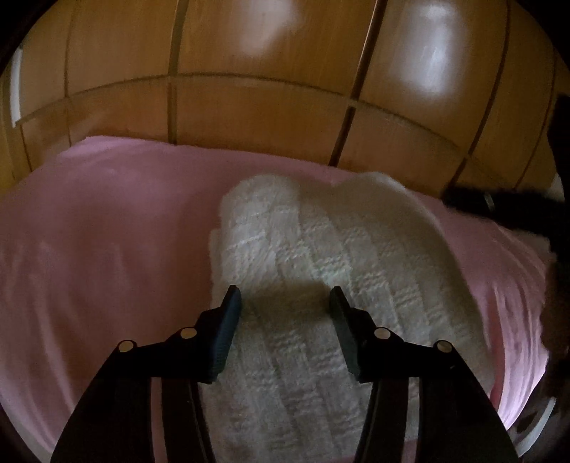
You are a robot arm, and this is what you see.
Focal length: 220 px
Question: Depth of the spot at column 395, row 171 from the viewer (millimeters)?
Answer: ~517 mm

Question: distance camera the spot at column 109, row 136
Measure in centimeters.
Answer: ~41.1 cm

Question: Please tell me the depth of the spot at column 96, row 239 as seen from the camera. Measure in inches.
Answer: ~9.4 in

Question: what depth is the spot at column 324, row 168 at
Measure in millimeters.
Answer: ~493 mm

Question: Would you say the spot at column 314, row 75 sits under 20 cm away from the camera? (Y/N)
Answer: N

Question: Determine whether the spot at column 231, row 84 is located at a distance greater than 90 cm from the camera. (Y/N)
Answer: N

